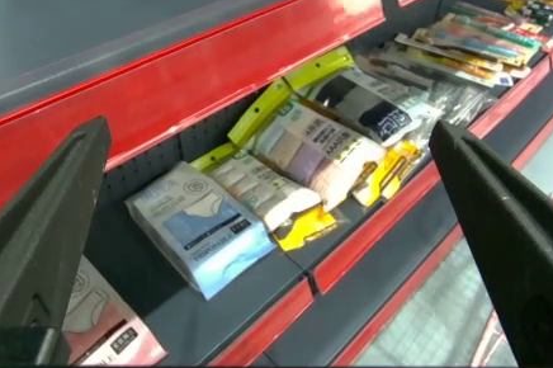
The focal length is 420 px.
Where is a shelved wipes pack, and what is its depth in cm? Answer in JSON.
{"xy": [207, 232], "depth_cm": 57.2}
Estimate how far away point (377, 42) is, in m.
0.939
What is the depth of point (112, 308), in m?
0.494
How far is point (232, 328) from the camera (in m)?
0.527
